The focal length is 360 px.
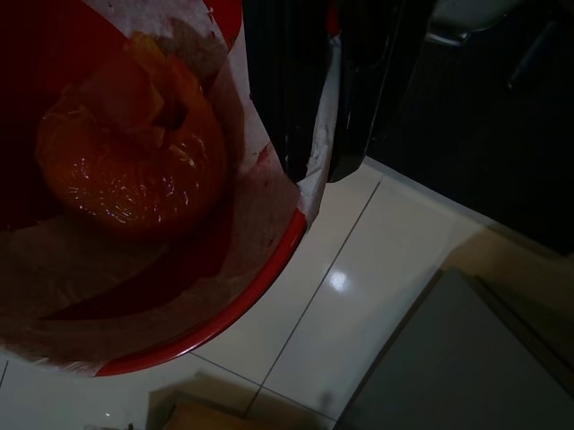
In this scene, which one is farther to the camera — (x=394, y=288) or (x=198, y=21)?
(x=394, y=288)

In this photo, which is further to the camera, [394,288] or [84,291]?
[394,288]

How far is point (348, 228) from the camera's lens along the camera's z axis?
2.479 ft

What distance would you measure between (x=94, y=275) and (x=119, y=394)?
85.8 cm

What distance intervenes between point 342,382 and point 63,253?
78.7cm

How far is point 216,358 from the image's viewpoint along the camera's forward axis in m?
0.854

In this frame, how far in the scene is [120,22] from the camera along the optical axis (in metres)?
0.232

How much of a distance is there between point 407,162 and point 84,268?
2.066 ft

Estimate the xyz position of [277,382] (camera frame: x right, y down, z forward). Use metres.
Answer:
(-0.025, 0.393, 0.862)

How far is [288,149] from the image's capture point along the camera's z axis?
76 mm

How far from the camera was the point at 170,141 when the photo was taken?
20.0 centimetres

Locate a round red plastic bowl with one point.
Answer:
[224, 305]

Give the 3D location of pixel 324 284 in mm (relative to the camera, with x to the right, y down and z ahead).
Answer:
(81, 142, 794)

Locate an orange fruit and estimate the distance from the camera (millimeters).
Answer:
(126, 170), 193 millimeters

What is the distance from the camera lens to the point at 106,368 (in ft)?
0.442

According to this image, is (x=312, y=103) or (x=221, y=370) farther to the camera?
(x=221, y=370)

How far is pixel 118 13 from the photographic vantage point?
0.233 meters

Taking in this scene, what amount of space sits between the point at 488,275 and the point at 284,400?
56.3cm

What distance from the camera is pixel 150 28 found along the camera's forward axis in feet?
0.763
